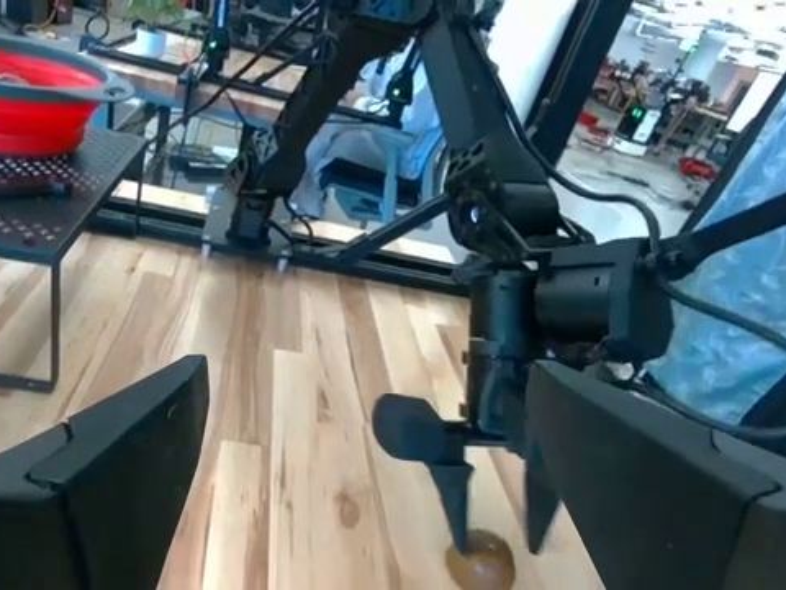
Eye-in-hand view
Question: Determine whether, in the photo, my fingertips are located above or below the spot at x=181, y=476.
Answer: The fingertips appear above the spot at x=181, y=476 in the photo.

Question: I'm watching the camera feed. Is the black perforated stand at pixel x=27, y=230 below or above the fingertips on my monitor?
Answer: In the photo, the black perforated stand at pixel x=27, y=230 is above the fingertips.

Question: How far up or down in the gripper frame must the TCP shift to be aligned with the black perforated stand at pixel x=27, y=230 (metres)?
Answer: Move 0.034 metres down.

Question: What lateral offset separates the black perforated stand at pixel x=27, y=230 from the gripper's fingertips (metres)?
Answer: 0.242 metres left or so.

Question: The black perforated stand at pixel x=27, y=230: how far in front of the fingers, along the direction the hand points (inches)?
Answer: Approximately 12.1 inches.

